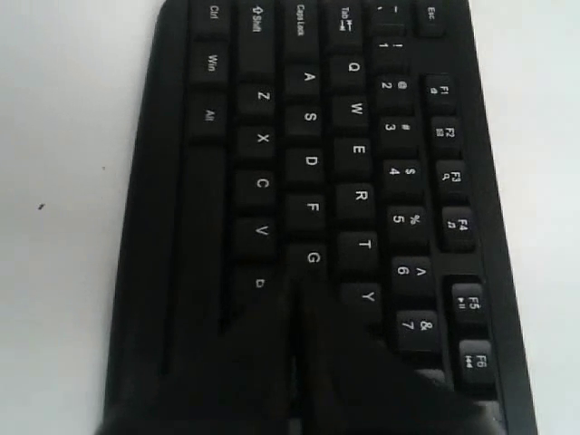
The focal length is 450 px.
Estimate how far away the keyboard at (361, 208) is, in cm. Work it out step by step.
Real size ~ 14.3 cm
Edge pixels: (128, 195), (501, 217)
Size in the image = sqrt((501 - 128)**2 + (217 - 195)**2) = 374 px
Distance = focal length * real size / size in the image = 450 * 14.3 / 374 = 17.2 cm
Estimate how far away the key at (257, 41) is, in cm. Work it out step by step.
Real size ~ 1.5 cm
Edge pixels: (237, 41), (274, 41)
Size in the image = 274 - 237 = 37 px
Distance = focal length * real size / size in the image = 450 * 1.5 / 37 = 18.2 cm
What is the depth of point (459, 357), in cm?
15.1
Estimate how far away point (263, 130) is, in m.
0.175
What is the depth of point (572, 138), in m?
0.202
